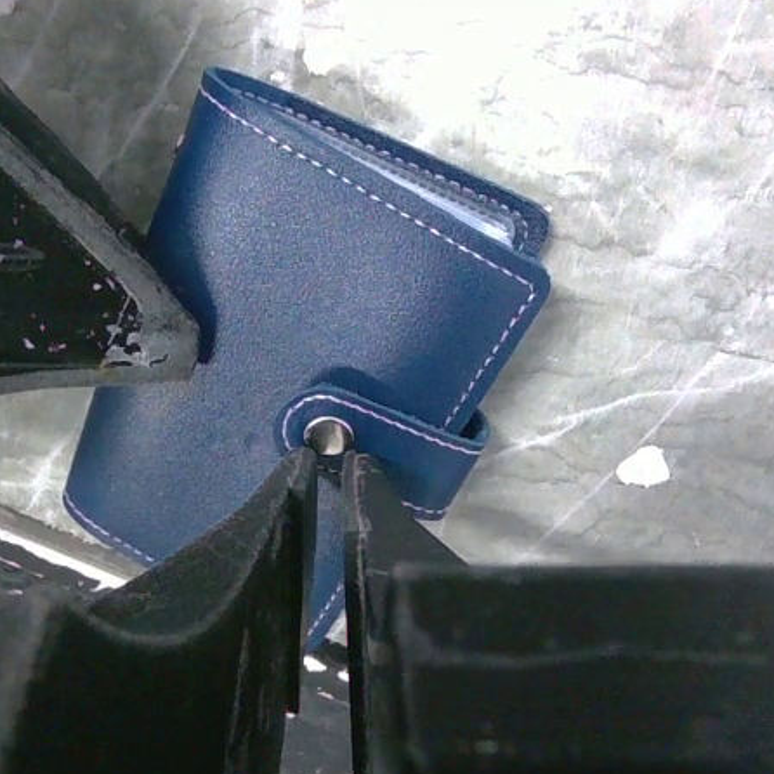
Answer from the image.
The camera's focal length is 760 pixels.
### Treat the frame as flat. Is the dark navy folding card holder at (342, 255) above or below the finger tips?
The dark navy folding card holder at (342, 255) appears above the finger tips in the frame.

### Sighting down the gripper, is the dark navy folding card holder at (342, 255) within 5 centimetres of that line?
yes

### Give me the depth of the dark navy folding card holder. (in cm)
It's about 14.1 centimetres away.

